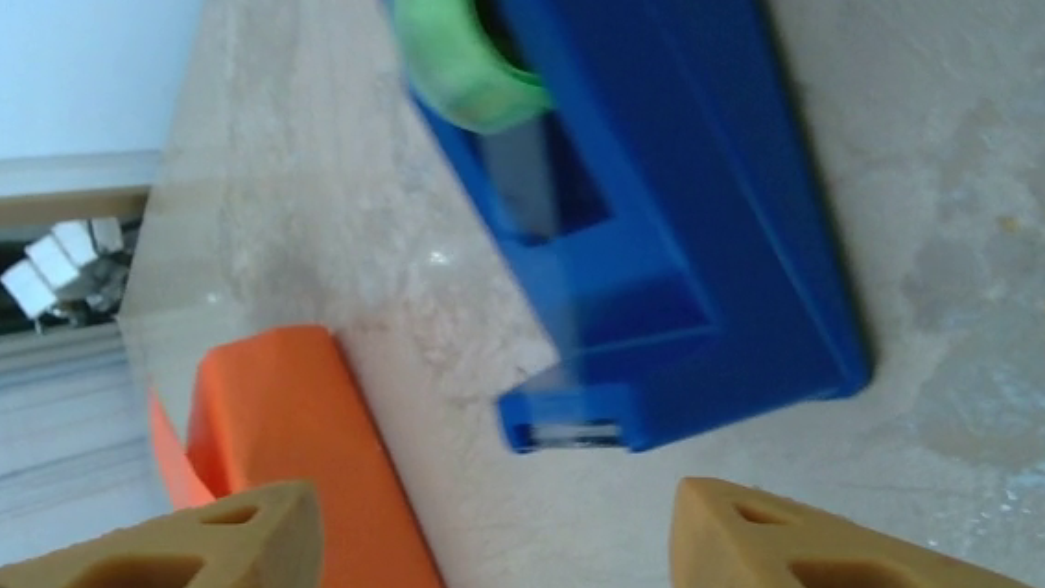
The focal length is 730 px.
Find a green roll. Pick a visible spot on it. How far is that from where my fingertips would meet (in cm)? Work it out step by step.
Where the fingertips would meet: pixel (498, 511), depth ≈ 9.4 cm
Green roll: pixel (467, 69), depth ≈ 13.9 cm
Ahead = object depth - fingertip depth = 13.9 - 9.4 = 4.5 cm
Right of the fingertips ≈ -0.6 cm
Down from the fingertips ≈ -6.8 cm
Distance = sqrt(ahead^2 + right^2 + down^2) = sqrt(4.5^2 + (-0.6)^2 + (-6.8)^2) = 8.2 cm
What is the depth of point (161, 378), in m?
0.760
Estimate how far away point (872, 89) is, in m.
0.152
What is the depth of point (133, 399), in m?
0.917
